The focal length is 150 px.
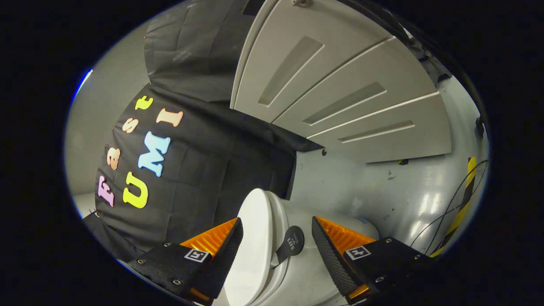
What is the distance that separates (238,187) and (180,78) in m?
1.195

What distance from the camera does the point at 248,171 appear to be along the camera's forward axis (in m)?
1.130

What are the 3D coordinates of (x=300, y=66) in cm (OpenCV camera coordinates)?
(4.3, -15.7, 18.7)

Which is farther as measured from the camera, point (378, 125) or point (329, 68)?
point (378, 125)

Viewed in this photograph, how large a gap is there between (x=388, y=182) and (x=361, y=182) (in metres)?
0.133

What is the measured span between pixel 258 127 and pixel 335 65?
1086 mm

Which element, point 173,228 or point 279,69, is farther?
point 173,228

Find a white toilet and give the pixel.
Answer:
[296, 277]

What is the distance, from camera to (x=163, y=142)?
101.7 centimetres

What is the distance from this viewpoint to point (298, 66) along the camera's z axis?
18.8 cm

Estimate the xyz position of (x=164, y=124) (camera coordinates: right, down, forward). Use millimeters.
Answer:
(-994, -318, 1058)

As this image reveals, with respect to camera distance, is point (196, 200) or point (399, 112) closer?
point (399, 112)

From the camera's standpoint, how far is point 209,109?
1126mm

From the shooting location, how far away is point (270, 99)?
0.307 m

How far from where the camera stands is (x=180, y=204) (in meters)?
0.901

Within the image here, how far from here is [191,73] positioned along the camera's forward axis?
868 mm

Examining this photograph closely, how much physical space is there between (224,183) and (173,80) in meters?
1.185

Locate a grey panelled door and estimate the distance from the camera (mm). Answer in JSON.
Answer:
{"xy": [346, 82], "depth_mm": 183}

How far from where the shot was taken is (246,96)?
315 mm
